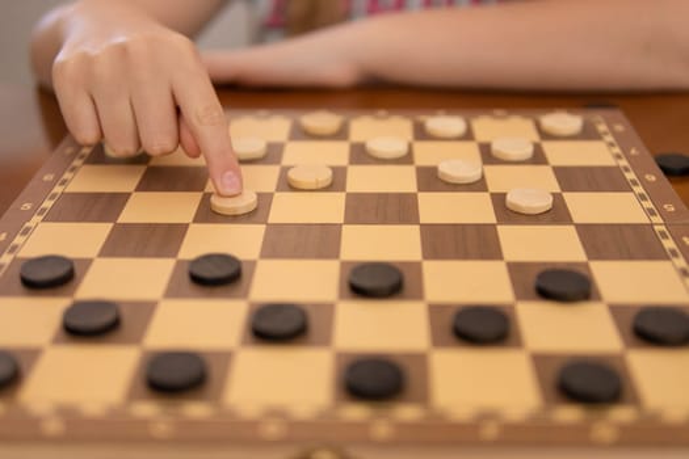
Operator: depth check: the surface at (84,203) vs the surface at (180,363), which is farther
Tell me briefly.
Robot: Farther: the surface at (84,203)
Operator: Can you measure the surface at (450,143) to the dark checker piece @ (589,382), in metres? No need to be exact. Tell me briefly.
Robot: approx 0.24 m
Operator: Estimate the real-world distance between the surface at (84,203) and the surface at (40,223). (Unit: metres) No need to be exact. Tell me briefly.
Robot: roughly 0.03 m
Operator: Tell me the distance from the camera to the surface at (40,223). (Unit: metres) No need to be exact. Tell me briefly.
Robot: It's roughly 0.58 m from the lens.
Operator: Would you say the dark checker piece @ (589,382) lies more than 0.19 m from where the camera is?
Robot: yes
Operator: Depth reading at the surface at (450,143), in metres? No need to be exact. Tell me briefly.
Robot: Close to 0.67 m.
